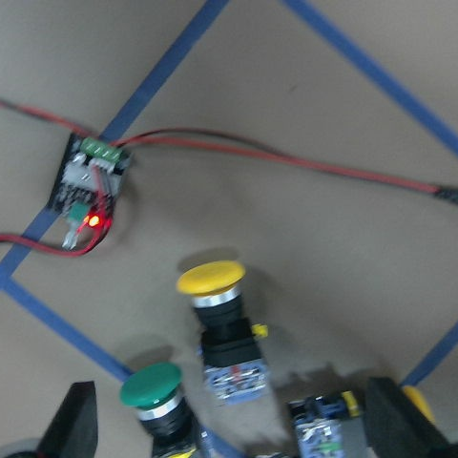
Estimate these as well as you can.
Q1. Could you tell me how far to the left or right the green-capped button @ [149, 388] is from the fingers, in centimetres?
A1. Around 3.8 centimetres left.

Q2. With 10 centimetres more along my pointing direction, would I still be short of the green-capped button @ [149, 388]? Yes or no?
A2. no

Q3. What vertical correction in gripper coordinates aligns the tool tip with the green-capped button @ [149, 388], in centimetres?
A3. It's 4.0 centimetres down in the gripper's frame.

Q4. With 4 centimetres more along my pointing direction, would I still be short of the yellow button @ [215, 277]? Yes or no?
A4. yes

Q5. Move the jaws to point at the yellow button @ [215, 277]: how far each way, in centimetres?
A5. Translate 0.1 centimetres left and 2.4 centimetres up.

